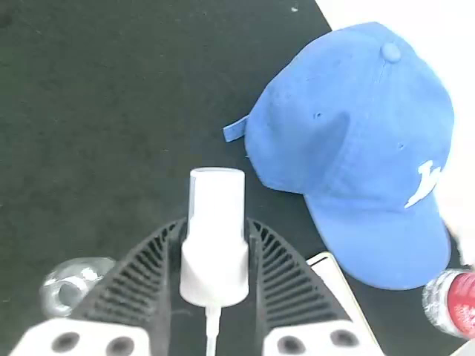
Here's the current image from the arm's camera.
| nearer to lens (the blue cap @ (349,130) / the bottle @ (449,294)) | the blue cap |
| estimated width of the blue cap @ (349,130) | 152 mm |
